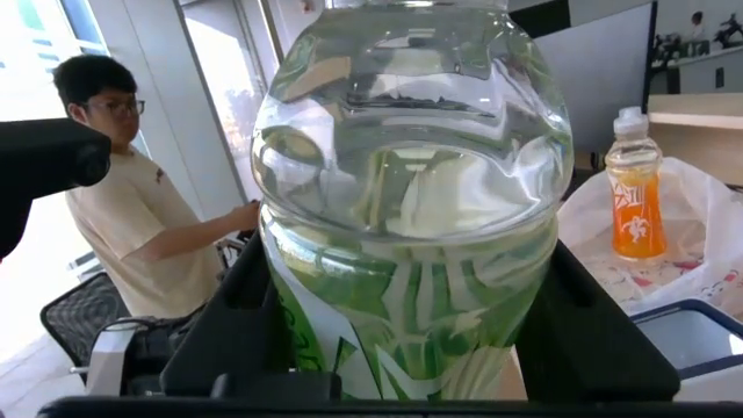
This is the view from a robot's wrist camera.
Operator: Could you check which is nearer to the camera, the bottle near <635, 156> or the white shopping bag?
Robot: Between the white shopping bag and the bottle near <635, 156>, the nearer to the camera turns out to be the white shopping bag.
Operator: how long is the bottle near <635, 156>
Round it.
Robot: The longest visible dimension of the bottle near <635, 156> is 22 cm.
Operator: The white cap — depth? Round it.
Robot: The distance from the camera to the white cap is 51 cm.
